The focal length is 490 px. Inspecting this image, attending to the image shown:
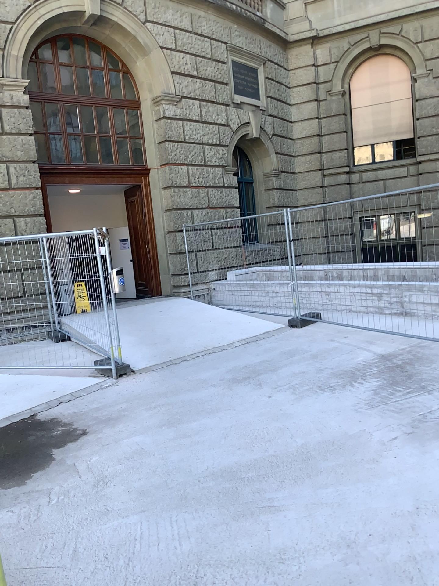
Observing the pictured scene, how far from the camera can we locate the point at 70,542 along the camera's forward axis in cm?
284

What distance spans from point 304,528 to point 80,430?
2.62 m

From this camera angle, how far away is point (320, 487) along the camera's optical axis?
10.1ft

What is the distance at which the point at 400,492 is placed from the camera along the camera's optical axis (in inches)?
116

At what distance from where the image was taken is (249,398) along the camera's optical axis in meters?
4.98

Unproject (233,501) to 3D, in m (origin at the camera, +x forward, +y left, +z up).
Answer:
(3.05, -0.09, -1.35)

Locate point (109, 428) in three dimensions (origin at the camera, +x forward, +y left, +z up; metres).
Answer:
(4.59, 1.03, -1.33)

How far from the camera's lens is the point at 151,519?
9.71ft

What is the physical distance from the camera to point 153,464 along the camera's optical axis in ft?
12.2

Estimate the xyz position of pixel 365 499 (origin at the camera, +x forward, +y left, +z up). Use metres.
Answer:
(2.90, -0.88, -1.26)

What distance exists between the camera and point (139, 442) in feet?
13.8

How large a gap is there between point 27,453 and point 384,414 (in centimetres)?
310

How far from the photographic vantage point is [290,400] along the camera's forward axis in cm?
476

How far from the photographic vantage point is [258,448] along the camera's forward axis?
378 cm
